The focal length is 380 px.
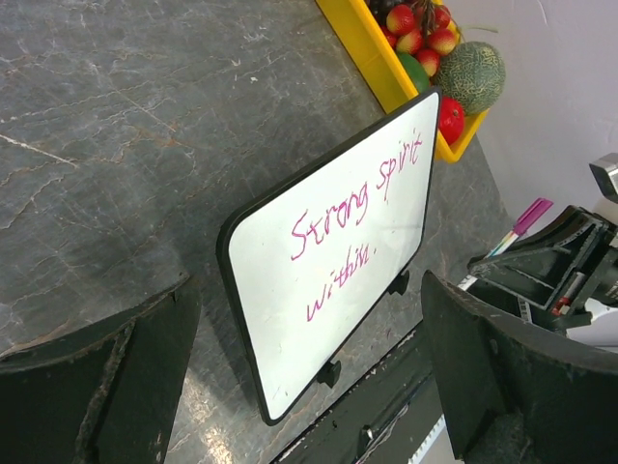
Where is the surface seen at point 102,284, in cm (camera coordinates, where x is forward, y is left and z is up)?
(28.0, 15.8, -3.9)

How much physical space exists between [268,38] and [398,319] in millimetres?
379

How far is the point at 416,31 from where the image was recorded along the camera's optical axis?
0.55 meters

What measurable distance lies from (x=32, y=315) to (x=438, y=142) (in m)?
0.49

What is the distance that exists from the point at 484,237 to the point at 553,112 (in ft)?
0.86

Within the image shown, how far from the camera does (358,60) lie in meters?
0.54

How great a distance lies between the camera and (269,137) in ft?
1.36

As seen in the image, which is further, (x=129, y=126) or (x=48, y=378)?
(x=129, y=126)

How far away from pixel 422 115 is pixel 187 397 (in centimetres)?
32.4

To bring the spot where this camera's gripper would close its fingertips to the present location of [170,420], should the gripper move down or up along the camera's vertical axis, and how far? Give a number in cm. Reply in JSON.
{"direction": "down", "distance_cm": 4.0}

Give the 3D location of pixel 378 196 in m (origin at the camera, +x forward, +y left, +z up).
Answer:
(0.338, -0.056, 0.032)

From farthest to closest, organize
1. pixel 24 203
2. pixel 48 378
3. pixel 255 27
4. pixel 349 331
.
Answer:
1. pixel 255 27
2. pixel 349 331
3. pixel 24 203
4. pixel 48 378

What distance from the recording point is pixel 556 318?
47.3 centimetres

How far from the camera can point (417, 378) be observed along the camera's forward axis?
476mm

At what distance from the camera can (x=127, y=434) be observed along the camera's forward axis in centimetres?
9.0

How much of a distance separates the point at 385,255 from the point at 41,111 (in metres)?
0.33

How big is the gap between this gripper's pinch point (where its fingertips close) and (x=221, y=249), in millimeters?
69

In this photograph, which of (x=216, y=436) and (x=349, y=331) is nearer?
(x=216, y=436)

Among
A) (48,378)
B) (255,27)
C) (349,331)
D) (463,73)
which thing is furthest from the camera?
(463,73)

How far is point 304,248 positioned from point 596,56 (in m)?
0.67

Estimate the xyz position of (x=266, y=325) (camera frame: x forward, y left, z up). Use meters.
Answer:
(0.256, 0.033, -0.062)

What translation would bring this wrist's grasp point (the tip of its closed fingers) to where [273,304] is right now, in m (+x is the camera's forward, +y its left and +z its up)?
(0.106, 0.025, -0.029)

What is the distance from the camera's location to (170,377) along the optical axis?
0.12 meters

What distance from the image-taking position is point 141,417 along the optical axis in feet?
0.32

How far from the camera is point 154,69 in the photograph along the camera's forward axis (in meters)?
0.35

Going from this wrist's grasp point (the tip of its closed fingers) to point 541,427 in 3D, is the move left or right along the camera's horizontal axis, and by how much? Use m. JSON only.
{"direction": "right", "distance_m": 0.045}
